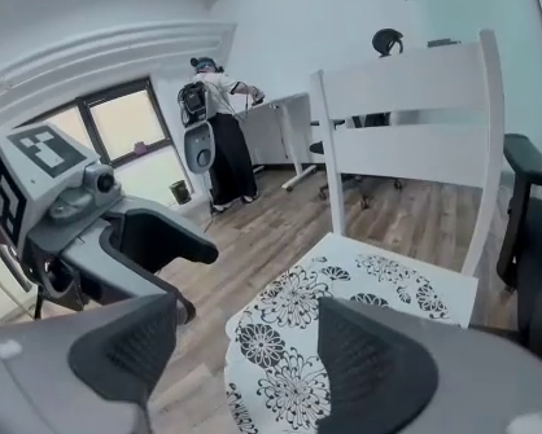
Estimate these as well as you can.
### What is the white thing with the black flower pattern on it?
A chair seat

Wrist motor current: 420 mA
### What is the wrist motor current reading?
420 mA

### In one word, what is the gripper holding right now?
Nothing

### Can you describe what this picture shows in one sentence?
A robot gripper's view of a room with a wood-look floor, where a white chair with a floral-patterned seat stands in front and a person wearing a backpack stands by a white desk near a window.

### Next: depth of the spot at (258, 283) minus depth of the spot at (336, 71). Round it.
29 inches

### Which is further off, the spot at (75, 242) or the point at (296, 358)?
the point at (296, 358)

